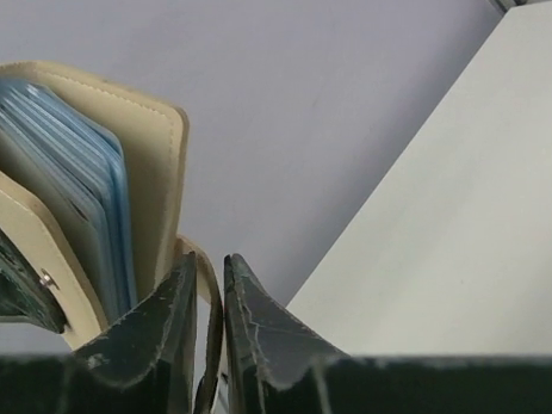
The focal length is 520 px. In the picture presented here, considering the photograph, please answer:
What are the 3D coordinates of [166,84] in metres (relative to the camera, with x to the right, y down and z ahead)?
(-0.145, -0.162, 0.666)

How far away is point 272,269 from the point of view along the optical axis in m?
0.792

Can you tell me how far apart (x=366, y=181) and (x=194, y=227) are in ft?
0.914

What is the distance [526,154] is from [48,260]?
585 mm

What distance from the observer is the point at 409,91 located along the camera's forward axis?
0.812 metres

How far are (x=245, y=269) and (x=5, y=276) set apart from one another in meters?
0.119

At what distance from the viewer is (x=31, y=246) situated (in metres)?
0.140

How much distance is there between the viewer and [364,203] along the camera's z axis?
0.776 m

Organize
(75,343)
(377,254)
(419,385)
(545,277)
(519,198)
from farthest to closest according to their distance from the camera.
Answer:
(377,254) > (519,198) > (545,277) > (75,343) > (419,385)

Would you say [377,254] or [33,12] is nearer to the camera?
[33,12]

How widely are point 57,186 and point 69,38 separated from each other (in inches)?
21.79

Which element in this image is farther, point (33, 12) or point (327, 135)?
point (327, 135)

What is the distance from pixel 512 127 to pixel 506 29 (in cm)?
20.9

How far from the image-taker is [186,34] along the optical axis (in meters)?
0.661

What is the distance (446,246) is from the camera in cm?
61.3

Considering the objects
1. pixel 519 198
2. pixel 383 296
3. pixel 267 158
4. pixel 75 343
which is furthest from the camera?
pixel 267 158

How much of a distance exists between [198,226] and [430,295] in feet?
1.053

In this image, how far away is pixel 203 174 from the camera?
0.714 meters

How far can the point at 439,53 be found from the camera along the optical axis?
0.816 m

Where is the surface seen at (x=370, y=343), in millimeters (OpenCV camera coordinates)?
(105, 156, 607)

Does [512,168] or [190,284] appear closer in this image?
[190,284]

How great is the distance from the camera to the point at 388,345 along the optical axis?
0.585 metres

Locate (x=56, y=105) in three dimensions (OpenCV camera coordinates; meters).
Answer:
(-0.063, -0.029, 0.140)
